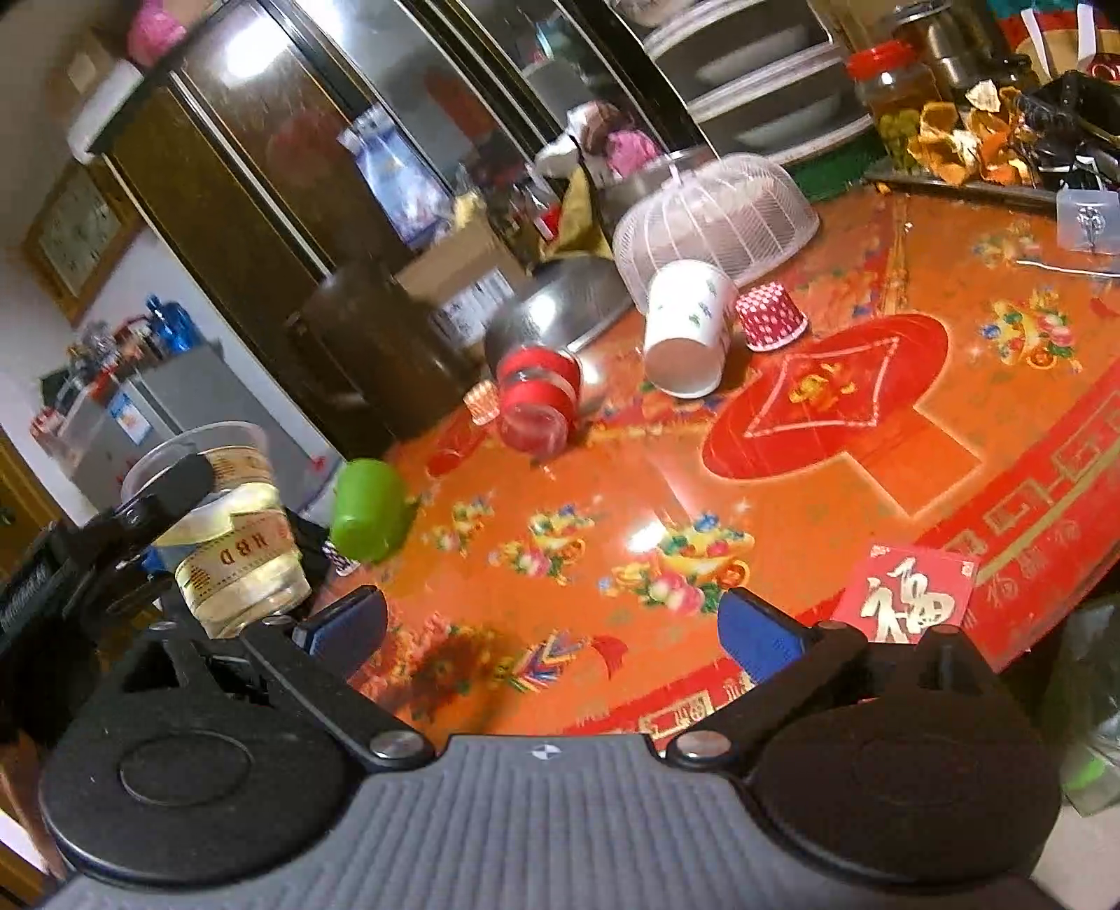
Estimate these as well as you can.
Input: how wide would u say the white paper cup at (687,336) is
Tell me briefly.
Output: That'd be about 55 millimeters.
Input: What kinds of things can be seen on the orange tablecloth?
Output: Cups, a mesh food cover, a red card, a metal bowl or lid, orange peels, a jar with a red lid
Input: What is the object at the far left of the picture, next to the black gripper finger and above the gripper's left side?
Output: It is a clear plastic cup with a printed band around it.
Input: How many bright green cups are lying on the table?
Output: One
